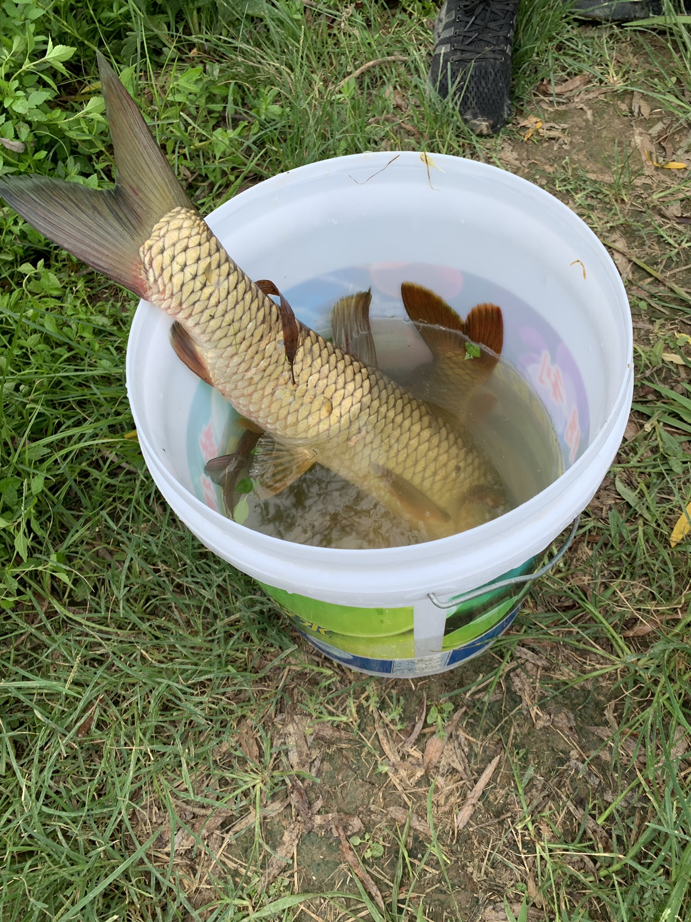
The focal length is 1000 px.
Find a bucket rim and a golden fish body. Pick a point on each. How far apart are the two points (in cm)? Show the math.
Bucket rim: at (462, 538), depth ≈ 51.6 cm
Golden fish body: at (319, 387), depth ≈ 69.2 cm
Difference across the image ≈ 12.0 cm
Depth difference = 69.2 − 51.6 = 17.6 cm
Straight-line distance = √(difference across the image² + depth difference²) = √(12.0² + 17.6²) = 21.3 cm
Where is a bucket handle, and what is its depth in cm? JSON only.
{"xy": [508, 581], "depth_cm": 56.1}
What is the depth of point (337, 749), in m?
0.704
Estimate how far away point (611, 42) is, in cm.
102.8
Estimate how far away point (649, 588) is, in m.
0.738
